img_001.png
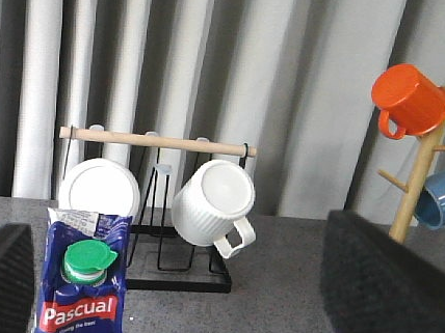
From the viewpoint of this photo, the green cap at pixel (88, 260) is 34.7 cm away.
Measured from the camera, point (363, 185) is 92.4 cm away.
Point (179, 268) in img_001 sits 69.2 cm from the camera.
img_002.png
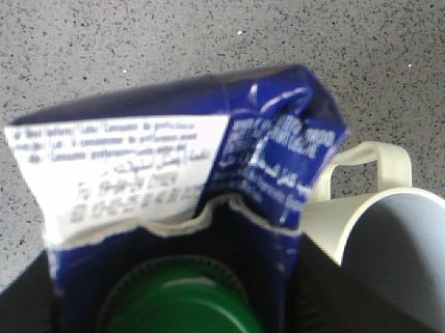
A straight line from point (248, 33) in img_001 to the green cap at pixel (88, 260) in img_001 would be 51.0 cm long.
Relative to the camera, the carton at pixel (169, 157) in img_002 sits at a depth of 8.2 cm.
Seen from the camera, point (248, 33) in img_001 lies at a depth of 76.3 cm.
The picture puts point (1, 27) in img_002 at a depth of 29.5 cm.
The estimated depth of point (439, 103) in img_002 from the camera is 38.3 cm.
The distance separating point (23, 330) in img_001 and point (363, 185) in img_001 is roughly 87.0 cm.
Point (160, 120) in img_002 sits 7.7 cm from the camera.
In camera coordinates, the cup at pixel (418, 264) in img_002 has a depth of 28.0 cm.
